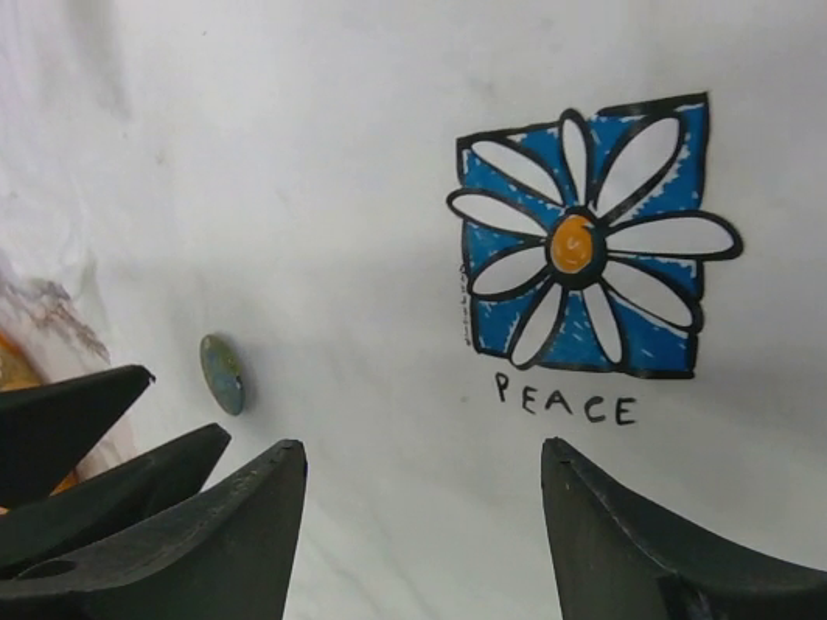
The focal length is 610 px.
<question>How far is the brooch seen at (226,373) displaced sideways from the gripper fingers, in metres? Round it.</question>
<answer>My estimate is 0.10m left.</answer>
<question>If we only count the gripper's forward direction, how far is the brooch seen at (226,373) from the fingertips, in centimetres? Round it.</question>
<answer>It's 12cm.</answer>
